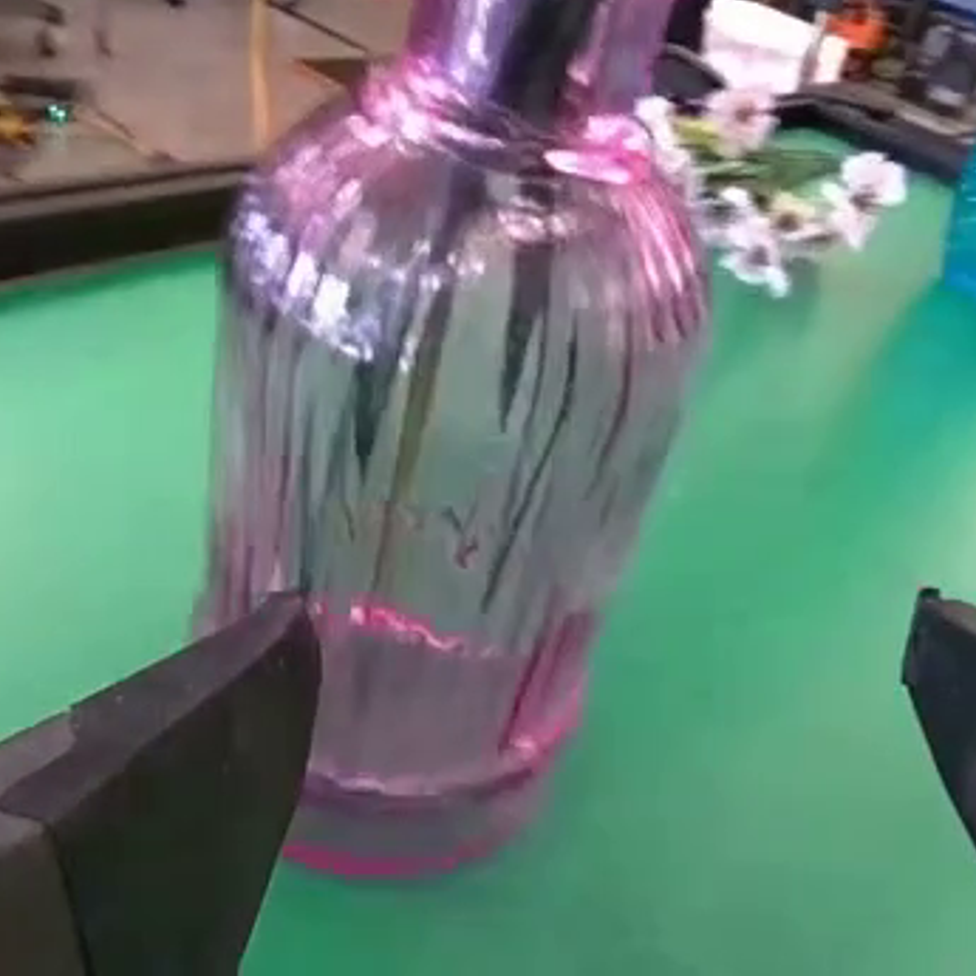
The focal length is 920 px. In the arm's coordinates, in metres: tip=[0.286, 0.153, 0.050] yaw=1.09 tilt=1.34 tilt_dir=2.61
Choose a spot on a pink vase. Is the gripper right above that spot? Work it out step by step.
Pink vase: at (448, 408)
Where the gripper would land: (515, 901)
Error right in the picture: about -0.026 m
Error up in the picture: about 0.013 m
Picture right, in the arm's axes = (cos(yaw), sin(yaw)) = (cos(1.09), sin(1.09)) = (0.462, 0.887)
Picture up, in the arm's axes = (-sin(yaw), cos(yaw)) = (-0.887, 0.462)
Move = error right * picture right + error up * picture up = -0.026 * (0.462, 0.887) + 0.013 * (-0.887, 0.462) = (-0.024, -0.017) m
Target = tip + move = (0.286, 0.153) + (-0.024, -0.017) = (0.262, 0.136) m
Distance to move = sqrt((-0.024)^2 + (-0.017)^2) = 0.029 m
Lined up (within 0.02 m)? 0.029 >= 0.02, so no
